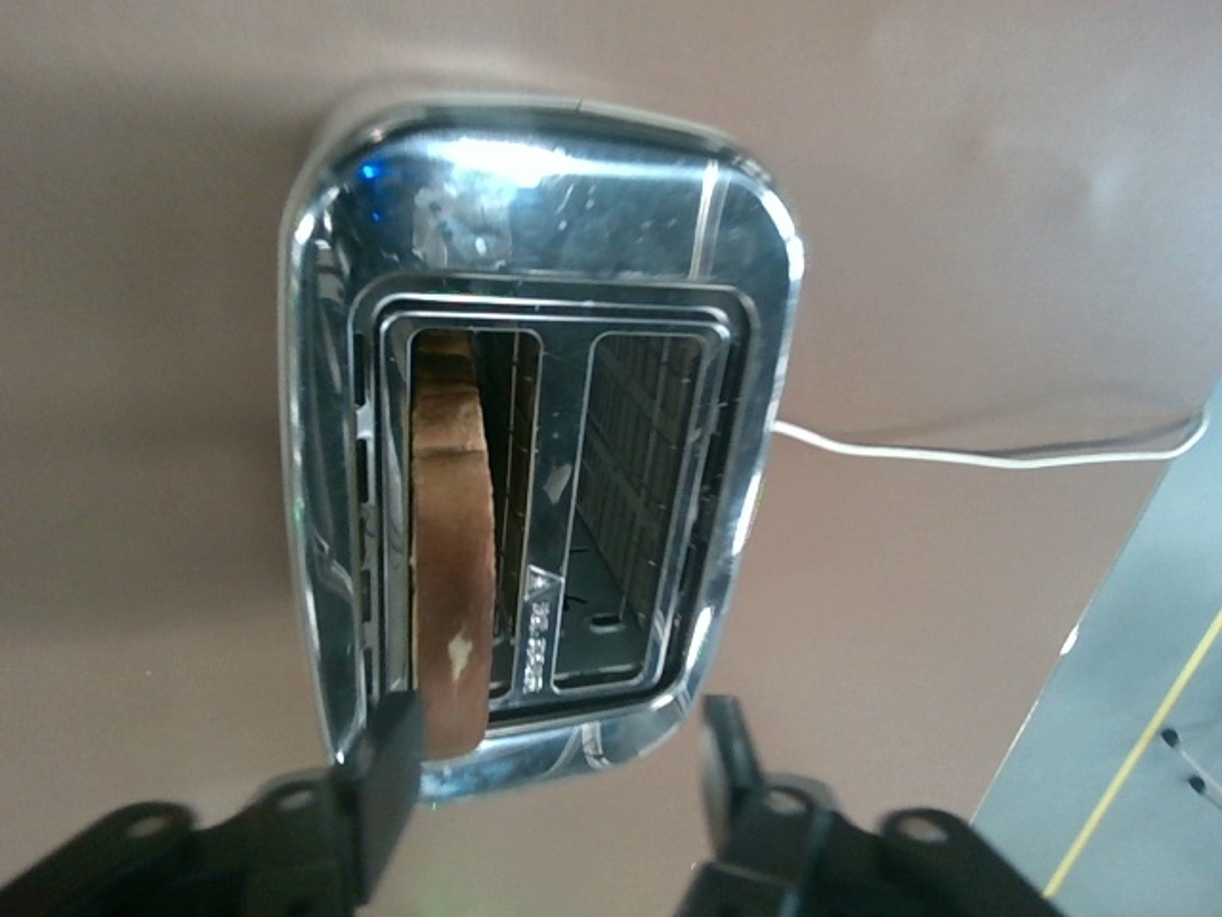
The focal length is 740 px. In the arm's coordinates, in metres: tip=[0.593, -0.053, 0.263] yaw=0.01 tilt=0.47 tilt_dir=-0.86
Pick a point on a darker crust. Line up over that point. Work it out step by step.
Darker crust: pixel (451, 543)
Spot straight below the gripper: (490, 520)
Gap right in the image ~ -0.017 m
Gap up in the image ~ 0.027 m, ignoring height (the point only appears below the landing spot because of the viewpoint)
Image right, in the arm's axes = (cos(yaw), sin(yaw)) = (cos(0.01), sin(0.01)) = (1.000, 0.010)
Image up, in the arm's axes = (-sin(yaw), cos(yaw)) = (-0.010, 1.000)
Move = gap right * image right + gap up * image up = -0.017 * (1.000, 0.010) + 0.027 * (-0.010, 1.000) = (-0.017, 0.027) m
Goal = tip + move = (0.593, -0.053) + (-0.017, 0.027) = (0.576, -0.026) m
Distance to move = sqrt((-0.017)**2 + 0.027**2) = 0.032 m
Already lined up (within 0.02 m)? 0.032 >= 0.02, so no
